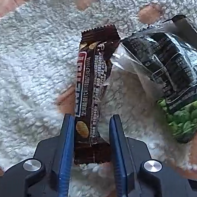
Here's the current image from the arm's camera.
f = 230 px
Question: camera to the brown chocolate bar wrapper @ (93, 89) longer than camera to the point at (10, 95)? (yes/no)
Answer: No.

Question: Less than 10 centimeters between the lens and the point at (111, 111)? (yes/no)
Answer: No.

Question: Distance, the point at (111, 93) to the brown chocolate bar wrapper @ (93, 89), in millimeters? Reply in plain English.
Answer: Taking depth into account, the point at (111, 93) and the brown chocolate bar wrapper @ (93, 89) are 15 millimeters apart.

